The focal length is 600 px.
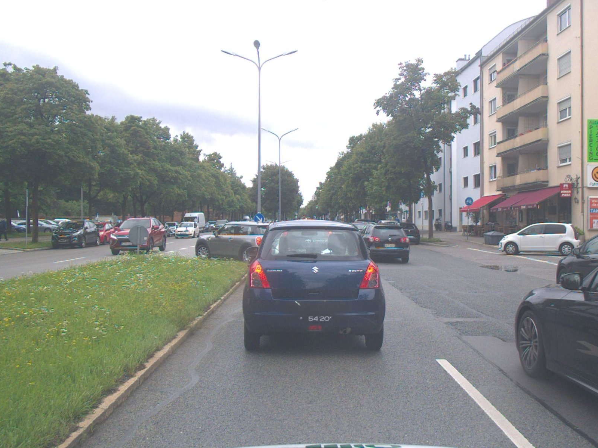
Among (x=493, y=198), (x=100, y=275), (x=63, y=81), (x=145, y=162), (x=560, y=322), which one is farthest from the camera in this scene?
(x=145, y=162)

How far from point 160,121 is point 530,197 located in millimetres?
40322

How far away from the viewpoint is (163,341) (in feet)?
22.4

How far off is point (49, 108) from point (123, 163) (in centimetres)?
1039

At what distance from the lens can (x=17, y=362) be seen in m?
5.43

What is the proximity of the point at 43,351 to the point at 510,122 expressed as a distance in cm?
4848

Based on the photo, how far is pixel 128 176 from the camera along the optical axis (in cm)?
4815

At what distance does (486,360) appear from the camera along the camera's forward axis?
6640 mm

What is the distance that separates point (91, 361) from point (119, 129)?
152 feet

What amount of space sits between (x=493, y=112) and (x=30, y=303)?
158ft

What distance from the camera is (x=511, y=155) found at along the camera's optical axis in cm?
4841

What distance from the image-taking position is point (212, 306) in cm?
998

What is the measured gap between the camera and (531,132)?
41.8 meters

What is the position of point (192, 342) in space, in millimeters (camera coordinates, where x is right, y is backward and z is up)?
(-1329, -7589, -1406)

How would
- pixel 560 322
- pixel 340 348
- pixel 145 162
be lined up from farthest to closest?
pixel 145 162, pixel 340 348, pixel 560 322

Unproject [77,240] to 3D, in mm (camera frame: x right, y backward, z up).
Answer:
(-13411, -37087, -980)

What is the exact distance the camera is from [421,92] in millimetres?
41961

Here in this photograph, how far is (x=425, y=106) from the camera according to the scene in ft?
137

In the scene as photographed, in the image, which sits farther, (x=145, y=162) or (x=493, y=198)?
(x=145, y=162)

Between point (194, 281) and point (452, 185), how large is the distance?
58.5 m

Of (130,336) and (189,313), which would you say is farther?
(189,313)

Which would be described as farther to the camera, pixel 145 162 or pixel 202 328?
pixel 145 162

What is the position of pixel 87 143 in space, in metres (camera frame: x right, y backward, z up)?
(-13.43, -38.84, 4.87)
